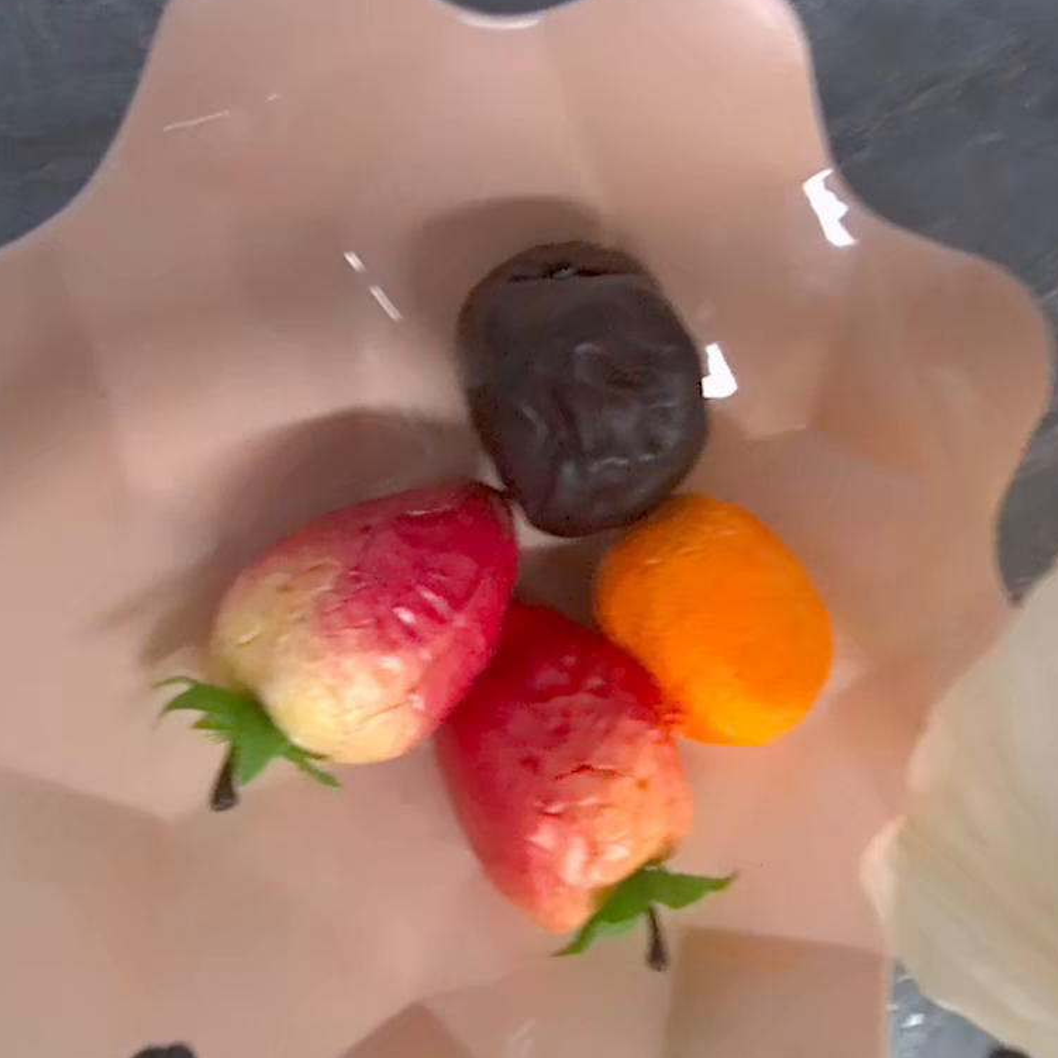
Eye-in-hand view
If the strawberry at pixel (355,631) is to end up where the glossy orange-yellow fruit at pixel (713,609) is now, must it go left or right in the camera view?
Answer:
Right.
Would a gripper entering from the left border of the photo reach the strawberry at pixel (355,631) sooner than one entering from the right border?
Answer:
Yes.
